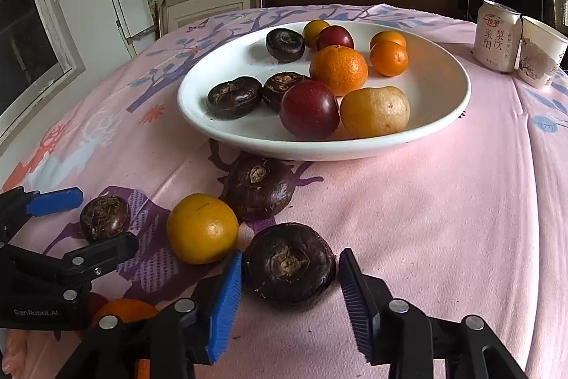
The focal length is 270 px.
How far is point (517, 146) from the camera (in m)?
0.157
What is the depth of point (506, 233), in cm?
11.7
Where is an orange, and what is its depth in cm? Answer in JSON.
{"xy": [339, 67], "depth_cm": 18.2}
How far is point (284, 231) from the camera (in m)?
0.119
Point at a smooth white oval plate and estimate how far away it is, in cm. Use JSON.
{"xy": [435, 83], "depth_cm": 20.0}
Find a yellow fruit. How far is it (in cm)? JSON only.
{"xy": [201, 225], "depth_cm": 11.7}
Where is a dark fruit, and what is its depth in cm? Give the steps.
Location: (290, 265)
Edge pixels: (253, 238), (323, 291)
Span in pixels = √((323 - 253)² + (291 - 238)²) = 88 px
Physical span ≈ 3.9 cm
Distance from the camera = focal length × physical span / span in pixels = 270 × 3.9 / 88 = 12.0 cm
